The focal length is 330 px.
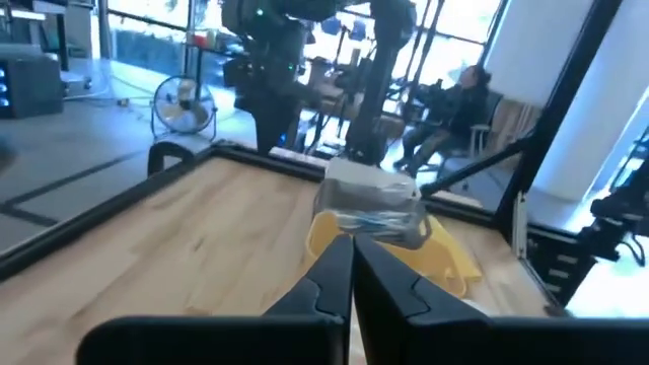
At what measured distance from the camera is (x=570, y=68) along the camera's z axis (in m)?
0.652

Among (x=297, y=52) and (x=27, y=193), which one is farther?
(x=27, y=193)

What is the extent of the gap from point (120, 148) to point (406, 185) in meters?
2.943

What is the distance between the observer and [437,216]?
2.615ft

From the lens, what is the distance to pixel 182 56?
4496 mm

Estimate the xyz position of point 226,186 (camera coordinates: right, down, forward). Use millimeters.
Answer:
(-212, 1, 695)

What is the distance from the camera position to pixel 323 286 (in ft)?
0.223

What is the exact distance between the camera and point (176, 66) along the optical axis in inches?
179.28

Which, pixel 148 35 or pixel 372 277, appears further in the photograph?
pixel 148 35

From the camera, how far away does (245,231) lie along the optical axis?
1.817ft

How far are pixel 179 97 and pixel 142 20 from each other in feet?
6.367

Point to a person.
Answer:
(461, 96)

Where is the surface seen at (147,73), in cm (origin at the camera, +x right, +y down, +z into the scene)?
(-252.0, -158.0, 458.4)

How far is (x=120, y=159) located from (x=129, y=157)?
0.074 metres

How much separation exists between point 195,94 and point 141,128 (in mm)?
659

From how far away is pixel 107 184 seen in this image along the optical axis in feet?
7.512

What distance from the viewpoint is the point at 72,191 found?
211.6 centimetres
